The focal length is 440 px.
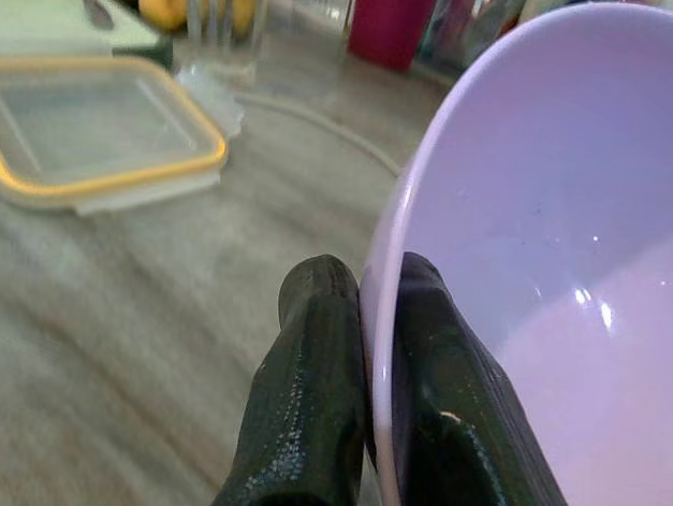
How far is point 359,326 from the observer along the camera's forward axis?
0.231 ft

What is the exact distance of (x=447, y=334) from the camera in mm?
63

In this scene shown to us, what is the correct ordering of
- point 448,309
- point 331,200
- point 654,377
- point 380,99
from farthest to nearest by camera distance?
point 380,99
point 331,200
point 654,377
point 448,309

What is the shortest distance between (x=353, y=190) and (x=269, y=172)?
58 mm

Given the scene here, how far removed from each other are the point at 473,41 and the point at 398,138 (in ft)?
0.726

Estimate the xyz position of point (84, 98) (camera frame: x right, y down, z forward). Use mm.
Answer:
(-172, -105, 292)

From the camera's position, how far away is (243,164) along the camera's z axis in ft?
0.960

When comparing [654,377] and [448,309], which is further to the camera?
[654,377]

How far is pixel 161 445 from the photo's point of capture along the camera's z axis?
154mm

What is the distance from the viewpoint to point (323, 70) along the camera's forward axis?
17.78 inches

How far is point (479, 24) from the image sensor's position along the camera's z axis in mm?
485

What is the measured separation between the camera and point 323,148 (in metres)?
0.333

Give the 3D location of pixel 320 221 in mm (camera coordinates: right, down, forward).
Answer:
(-10, -19, 267)

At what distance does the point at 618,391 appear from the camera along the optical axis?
13.5 centimetres

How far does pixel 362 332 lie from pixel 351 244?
189 millimetres

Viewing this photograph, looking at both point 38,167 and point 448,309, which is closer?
point 448,309

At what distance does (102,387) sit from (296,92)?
307 mm

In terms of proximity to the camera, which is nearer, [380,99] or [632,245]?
[632,245]

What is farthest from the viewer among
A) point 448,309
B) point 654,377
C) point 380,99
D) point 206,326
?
point 380,99

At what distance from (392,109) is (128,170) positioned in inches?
10.16

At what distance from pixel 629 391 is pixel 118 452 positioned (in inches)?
6.62

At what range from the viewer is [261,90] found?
379mm

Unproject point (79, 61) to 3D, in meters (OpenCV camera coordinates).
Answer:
(-0.184, -0.137, 0.307)
